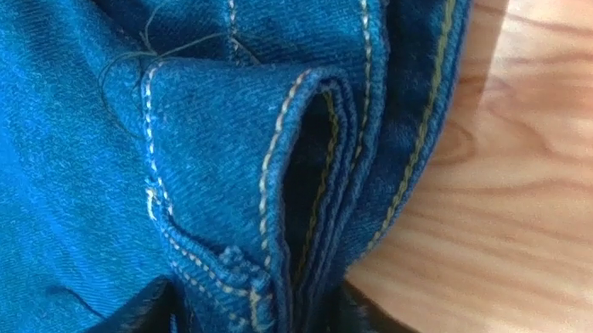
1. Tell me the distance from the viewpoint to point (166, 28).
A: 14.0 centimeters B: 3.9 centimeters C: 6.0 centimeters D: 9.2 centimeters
A
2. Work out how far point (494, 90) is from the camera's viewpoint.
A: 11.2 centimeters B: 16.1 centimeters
A
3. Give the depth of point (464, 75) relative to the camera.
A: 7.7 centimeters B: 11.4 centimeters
B
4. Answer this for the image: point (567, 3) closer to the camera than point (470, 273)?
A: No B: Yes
B
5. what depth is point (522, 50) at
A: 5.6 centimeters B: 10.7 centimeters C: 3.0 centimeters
B
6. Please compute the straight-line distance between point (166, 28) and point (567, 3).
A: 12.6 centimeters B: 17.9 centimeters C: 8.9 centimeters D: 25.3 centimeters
C
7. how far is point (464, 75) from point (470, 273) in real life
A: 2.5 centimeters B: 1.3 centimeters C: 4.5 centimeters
C
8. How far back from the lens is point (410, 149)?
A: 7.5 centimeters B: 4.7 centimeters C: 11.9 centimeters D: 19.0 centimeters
C
